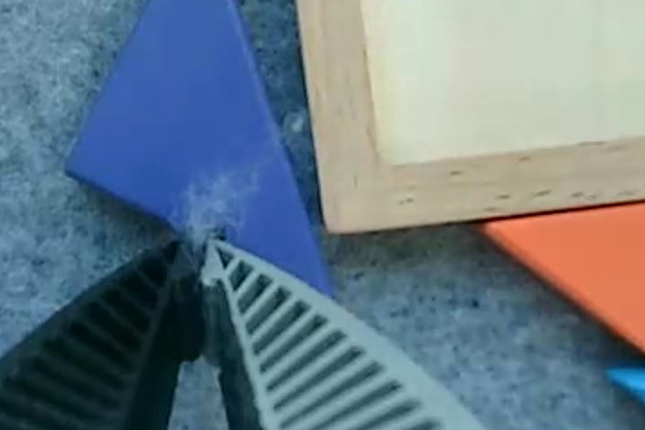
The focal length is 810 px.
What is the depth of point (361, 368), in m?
0.093
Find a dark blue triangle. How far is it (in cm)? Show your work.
Pixel: (190, 108)
Opposite edges: (67, 164), (268, 98)
Apparent size = √((268 − 67)² + (164 − 98)²) = 212 px
Actual size ≈ 3.2 cm
Depth = focal length × actual size ÷ apparent size = 810 × 3.2 ÷ 212 = 12.2 cm
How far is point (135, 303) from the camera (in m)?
0.109
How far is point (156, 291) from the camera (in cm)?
11.2
